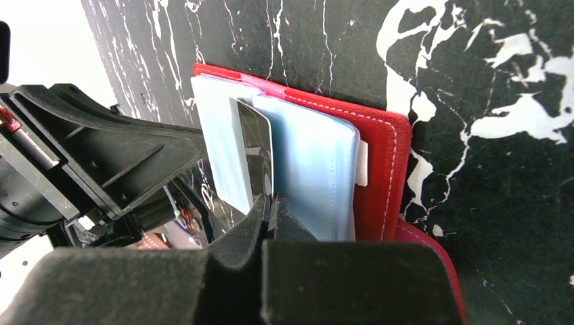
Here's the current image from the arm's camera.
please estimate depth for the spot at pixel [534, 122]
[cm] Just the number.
6.8
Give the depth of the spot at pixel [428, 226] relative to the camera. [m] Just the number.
0.103
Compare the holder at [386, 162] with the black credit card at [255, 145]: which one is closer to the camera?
holder
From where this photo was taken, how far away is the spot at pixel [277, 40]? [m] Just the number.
0.128
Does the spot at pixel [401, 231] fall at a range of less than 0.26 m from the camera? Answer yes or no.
Yes
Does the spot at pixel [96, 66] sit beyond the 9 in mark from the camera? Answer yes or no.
Yes
